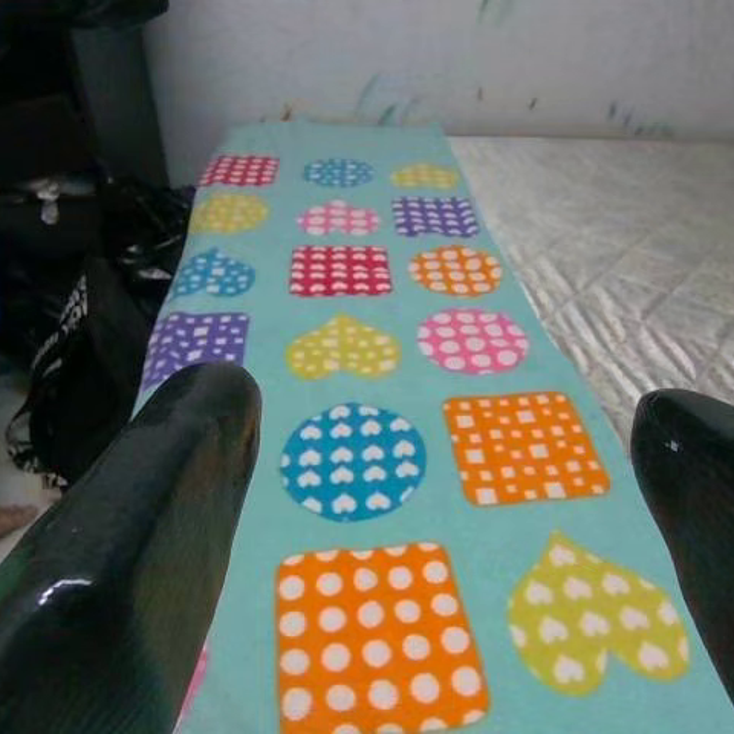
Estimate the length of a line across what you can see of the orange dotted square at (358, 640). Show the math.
Real span ≈ 13.9 cm
Endpoints: (277, 646), (472, 634)
Span in pixels = sqrt((472 - 277)^2 + (646 - 634)^2) = 195 px
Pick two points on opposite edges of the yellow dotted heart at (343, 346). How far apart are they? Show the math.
Real span ≈ 12.5 cm
Endpoints: (287, 348), (397, 345)
Span in pixels = sqrt((397 - 287)^2 + (348 - 345)^2) = 110 px
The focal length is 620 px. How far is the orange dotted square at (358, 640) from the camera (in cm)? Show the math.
Distance = focal length * real span / span in pixels = 620 * 13.9 / 195 = 44.2 cm
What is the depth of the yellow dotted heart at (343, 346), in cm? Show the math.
Distance = focal length * real span / span in pixels = 620 * 12.5 / 110 = 70.5 cm
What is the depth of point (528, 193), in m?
1.107
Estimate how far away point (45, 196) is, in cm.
99.4
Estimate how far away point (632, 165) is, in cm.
125.2
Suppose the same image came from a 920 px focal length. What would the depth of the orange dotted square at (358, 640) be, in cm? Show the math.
Distance = focal length * real span / span in pixels = 920 * 13.9 / 195 = 65.6 cm
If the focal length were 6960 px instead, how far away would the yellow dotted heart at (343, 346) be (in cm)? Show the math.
Distance = focal length * real span / span in pixels = 6960 * 12.5 / 110 = 790.9 cm
